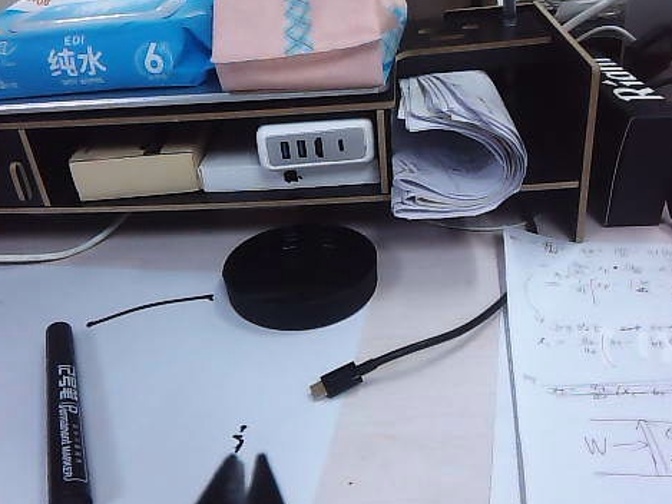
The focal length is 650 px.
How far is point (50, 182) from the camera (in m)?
0.47
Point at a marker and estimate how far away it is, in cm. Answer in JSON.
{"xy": [65, 420], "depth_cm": 31.7}
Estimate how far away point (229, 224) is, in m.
0.51
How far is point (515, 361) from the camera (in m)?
0.34
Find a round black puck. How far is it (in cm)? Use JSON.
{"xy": [300, 275], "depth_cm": 41.8}
